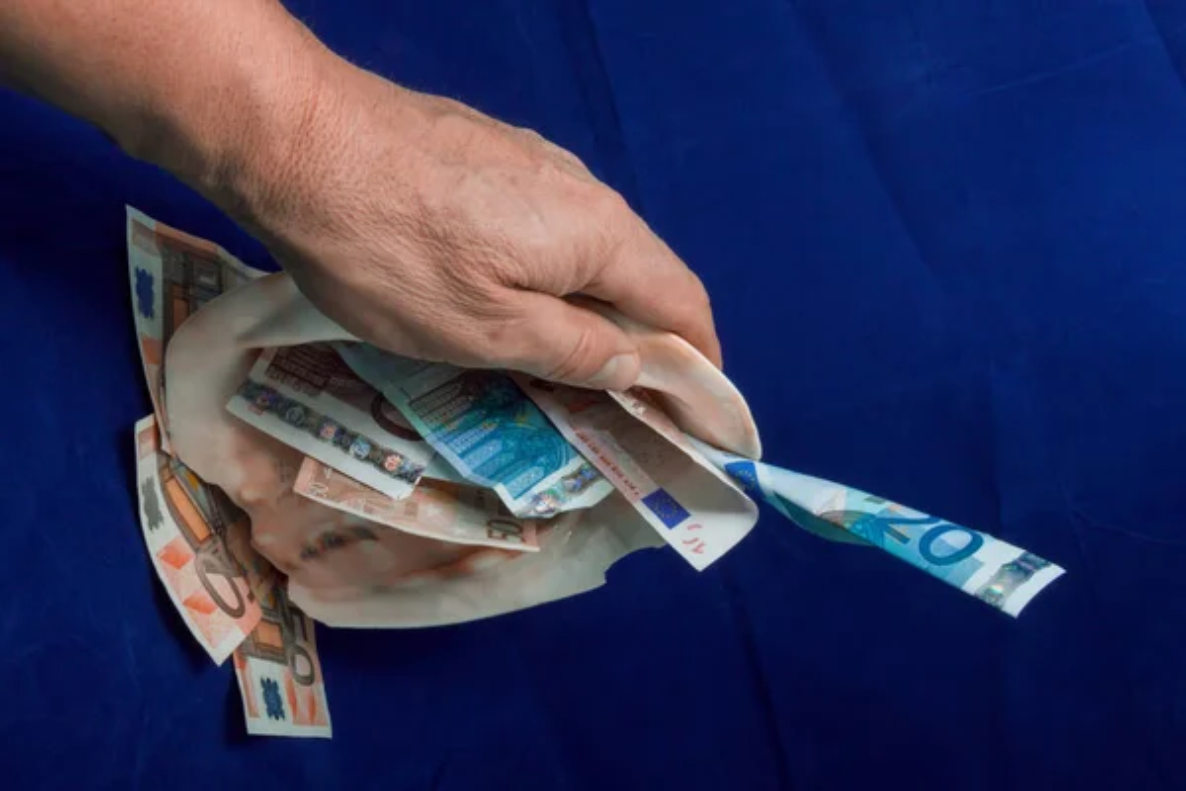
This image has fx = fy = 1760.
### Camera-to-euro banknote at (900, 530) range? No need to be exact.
46 cm

